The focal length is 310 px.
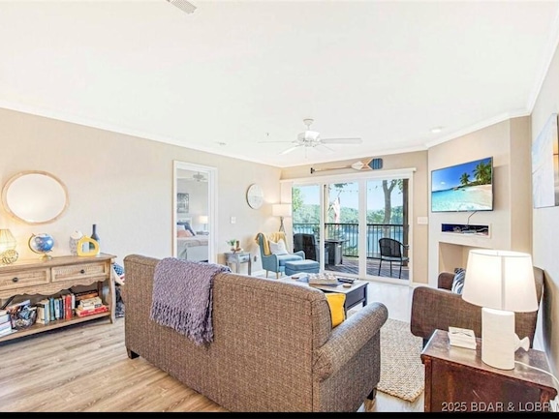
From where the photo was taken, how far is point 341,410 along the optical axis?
1683mm

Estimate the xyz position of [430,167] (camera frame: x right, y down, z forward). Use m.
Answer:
(2.47, -0.68, 5.10)

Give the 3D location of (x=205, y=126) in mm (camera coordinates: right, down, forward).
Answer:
(-969, -1093, 4002)

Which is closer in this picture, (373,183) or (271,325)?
(271,325)

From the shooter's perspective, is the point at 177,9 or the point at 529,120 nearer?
the point at 177,9

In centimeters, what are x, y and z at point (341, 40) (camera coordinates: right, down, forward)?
(41, -113, 206)

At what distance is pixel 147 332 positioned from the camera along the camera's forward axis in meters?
2.40

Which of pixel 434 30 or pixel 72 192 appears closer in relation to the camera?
pixel 434 30

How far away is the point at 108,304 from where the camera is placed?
11.5 feet

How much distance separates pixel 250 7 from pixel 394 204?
15.4ft

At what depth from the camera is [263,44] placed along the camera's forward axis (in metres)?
2.10

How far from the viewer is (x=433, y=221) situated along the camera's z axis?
16.3ft

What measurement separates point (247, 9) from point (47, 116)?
9.57 ft

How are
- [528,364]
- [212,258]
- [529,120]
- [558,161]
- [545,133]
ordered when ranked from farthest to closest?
[212,258] > [529,120] > [545,133] > [558,161] > [528,364]

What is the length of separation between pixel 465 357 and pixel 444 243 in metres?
3.56

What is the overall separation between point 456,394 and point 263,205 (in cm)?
523

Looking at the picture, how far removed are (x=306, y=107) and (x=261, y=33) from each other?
1392mm

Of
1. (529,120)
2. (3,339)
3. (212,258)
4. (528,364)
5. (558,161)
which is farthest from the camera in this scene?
(212,258)

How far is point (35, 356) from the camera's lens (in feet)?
8.64

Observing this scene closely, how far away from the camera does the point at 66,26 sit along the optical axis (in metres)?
1.90

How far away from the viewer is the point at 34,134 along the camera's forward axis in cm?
330

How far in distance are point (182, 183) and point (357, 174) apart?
429 cm

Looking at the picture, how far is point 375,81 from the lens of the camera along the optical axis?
106 inches
